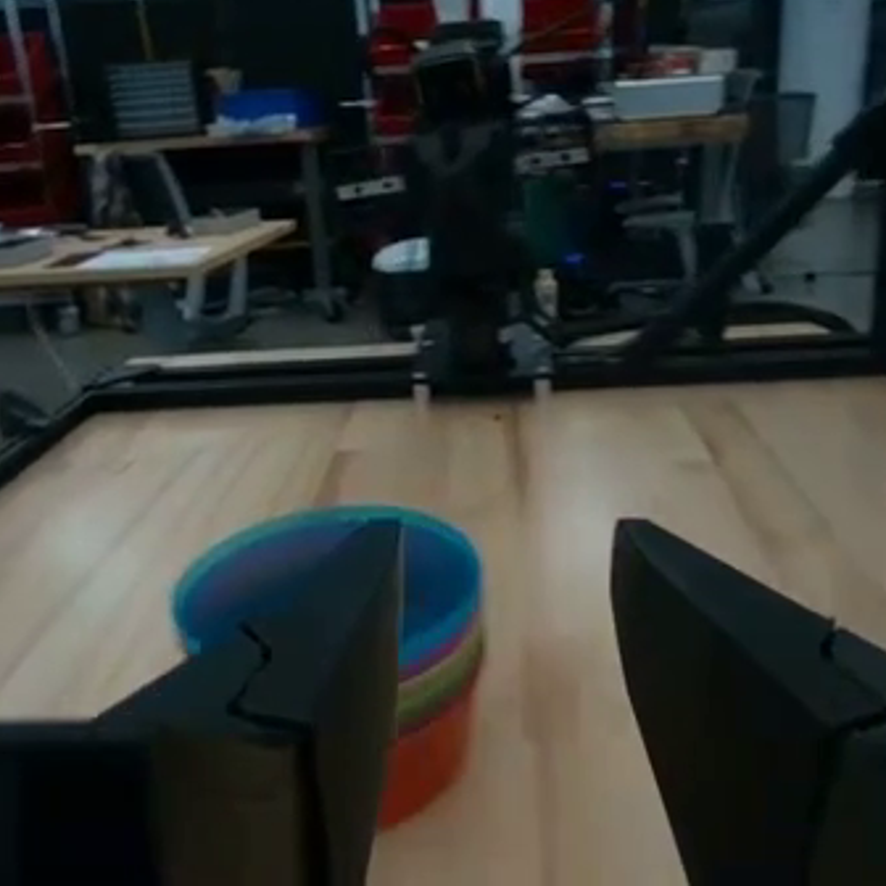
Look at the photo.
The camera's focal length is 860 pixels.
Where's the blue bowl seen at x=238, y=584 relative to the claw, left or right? left
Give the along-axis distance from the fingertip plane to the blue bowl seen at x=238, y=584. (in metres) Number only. 0.22
